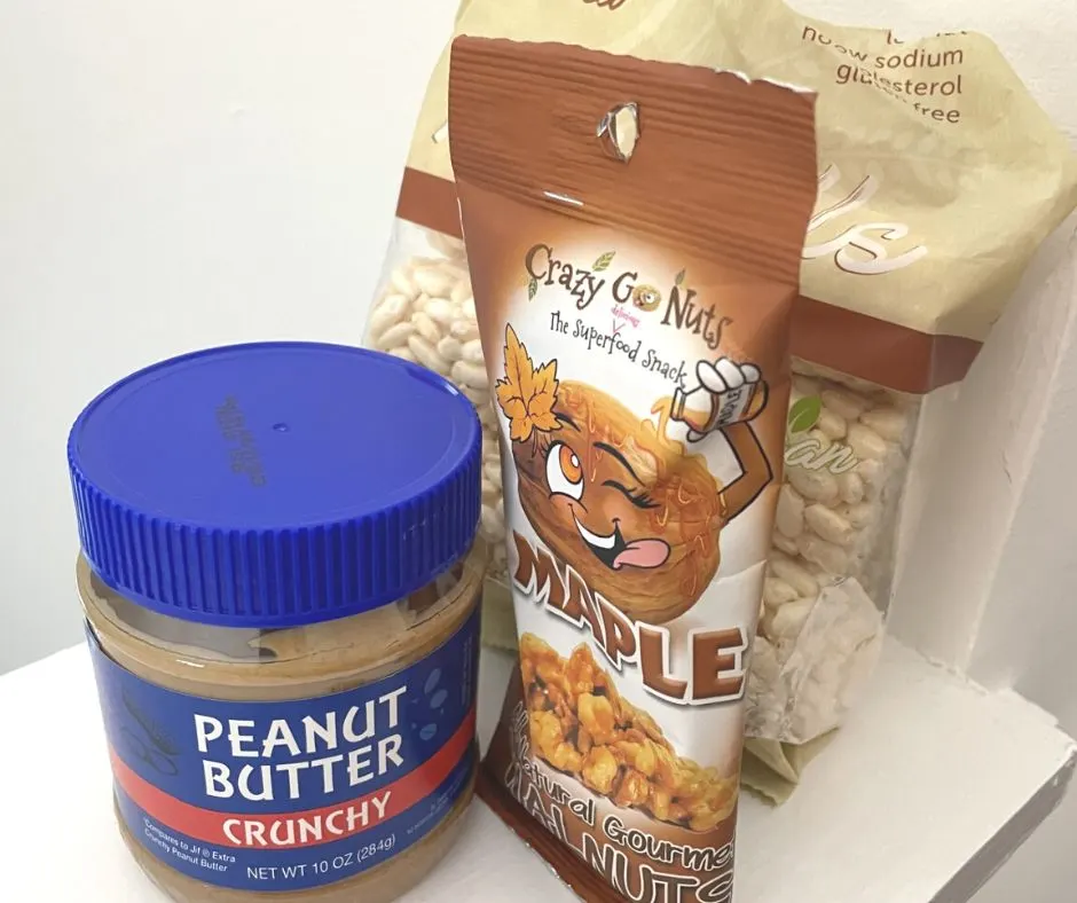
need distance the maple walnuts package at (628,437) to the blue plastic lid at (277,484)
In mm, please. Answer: 62
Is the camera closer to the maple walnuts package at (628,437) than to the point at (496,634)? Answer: yes
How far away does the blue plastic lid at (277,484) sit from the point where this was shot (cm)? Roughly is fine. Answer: 29
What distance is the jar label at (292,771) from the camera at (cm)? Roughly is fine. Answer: 30
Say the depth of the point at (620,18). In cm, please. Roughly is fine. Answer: 34
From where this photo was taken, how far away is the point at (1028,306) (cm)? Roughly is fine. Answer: 34
